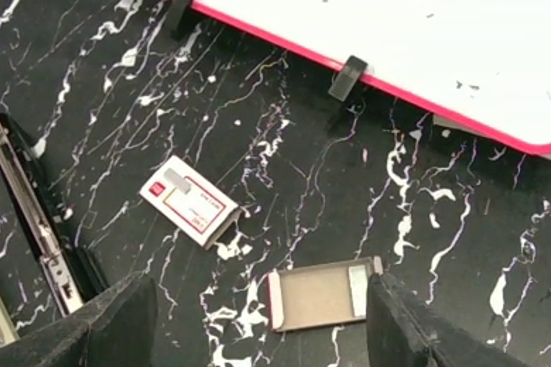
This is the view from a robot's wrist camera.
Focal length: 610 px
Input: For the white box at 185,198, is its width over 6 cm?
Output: no
